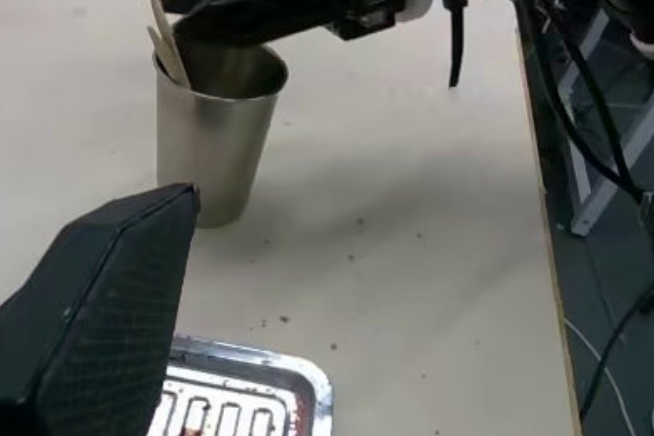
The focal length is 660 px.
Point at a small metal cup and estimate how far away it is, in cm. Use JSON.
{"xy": [216, 121], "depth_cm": 26.9}
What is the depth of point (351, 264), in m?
0.324
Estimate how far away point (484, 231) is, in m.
0.368
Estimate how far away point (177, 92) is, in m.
0.263
